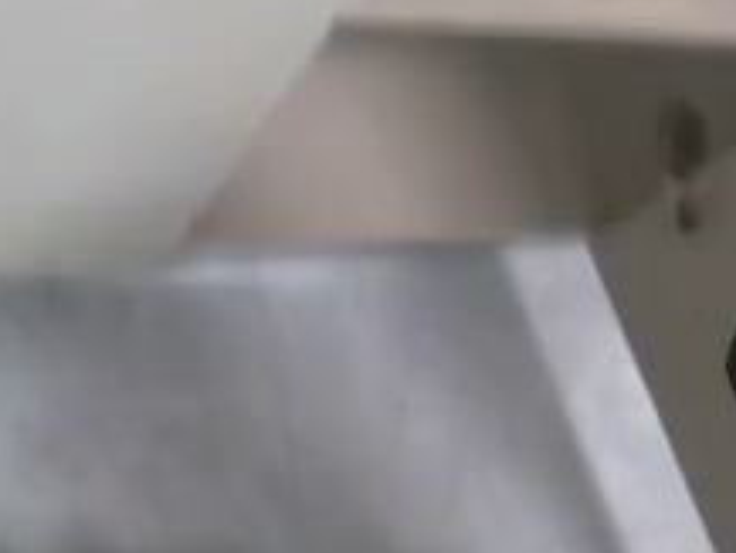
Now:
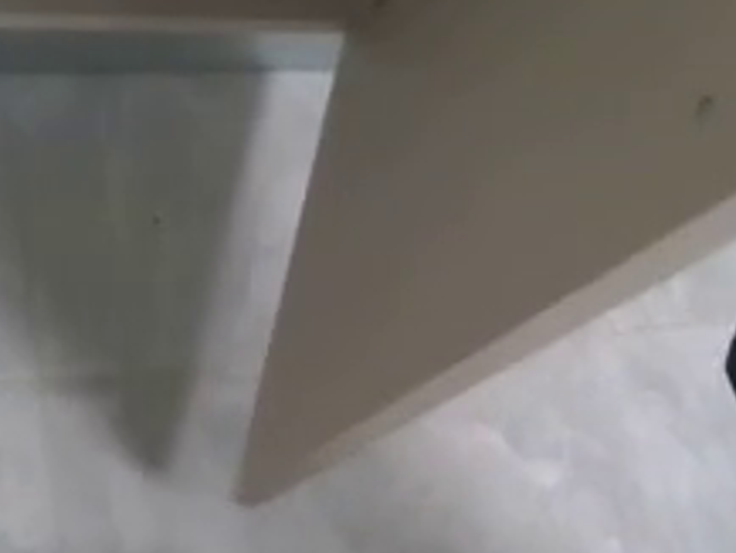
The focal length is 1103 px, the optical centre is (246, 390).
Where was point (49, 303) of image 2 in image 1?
[311, 502]
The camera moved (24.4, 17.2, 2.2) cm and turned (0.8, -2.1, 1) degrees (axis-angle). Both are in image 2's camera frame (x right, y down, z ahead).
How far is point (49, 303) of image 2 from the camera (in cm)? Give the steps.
In image 1: (311, 502)
Lens distortion: small
Without the rotation = (311, 502) rotated by (-0.8, 2.1, -1) degrees = (354, 516)
Shift in x = 354 - 49 = 305 px
Pixels from centre = 354 - 246 = 108 px
Depth = (focal length * move right - pixels from centre * move ahead) / shift = (1103 * 24.4 - 108 * 2.2) / 305 = (26913.2 - 237.6) / 305 = 26675.6 / 305 = 87.5 cm
